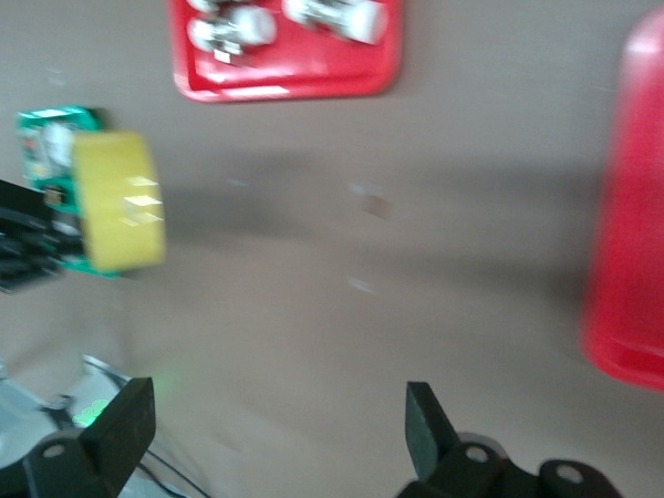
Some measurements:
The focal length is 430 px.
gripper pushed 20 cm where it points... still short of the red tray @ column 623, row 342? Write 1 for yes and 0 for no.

1

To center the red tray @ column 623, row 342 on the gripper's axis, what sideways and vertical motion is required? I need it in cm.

32.3 right; 7.8 down

